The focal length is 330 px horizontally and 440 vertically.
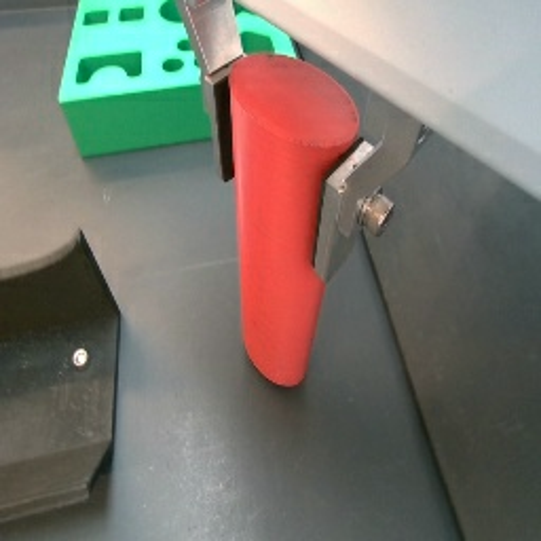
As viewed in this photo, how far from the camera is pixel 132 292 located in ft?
0.881

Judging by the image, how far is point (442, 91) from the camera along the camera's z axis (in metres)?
0.066

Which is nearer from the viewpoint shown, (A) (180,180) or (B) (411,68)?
(B) (411,68)

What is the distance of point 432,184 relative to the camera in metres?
0.253

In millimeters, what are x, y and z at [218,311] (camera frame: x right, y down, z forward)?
(-36, 25, 262)

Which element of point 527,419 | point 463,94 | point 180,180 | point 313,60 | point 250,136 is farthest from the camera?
point 313,60

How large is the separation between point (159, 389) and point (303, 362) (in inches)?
4.06

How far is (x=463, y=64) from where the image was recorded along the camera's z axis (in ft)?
0.202

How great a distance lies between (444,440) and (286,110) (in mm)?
187

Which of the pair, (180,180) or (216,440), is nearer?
(216,440)

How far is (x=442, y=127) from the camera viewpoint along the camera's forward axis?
0.070m

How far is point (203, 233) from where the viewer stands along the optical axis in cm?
29.7

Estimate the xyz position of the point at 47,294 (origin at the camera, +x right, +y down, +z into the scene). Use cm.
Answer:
(-14.6, 1.2, 22.0)

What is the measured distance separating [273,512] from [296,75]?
184 millimetres

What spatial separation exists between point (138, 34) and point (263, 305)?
30.1 centimetres

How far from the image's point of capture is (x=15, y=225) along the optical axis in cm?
29.7

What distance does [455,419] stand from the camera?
20.6cm

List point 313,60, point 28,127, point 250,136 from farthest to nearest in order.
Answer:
point 313,60
point 28,127
point 250,136

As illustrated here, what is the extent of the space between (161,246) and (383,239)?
0.625 ft

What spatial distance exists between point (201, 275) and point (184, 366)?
6.1 centimetres

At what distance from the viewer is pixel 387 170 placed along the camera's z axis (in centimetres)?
10.3

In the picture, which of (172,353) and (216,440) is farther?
(172,353)

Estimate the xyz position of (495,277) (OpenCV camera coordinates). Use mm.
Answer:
(146, 4, 207)
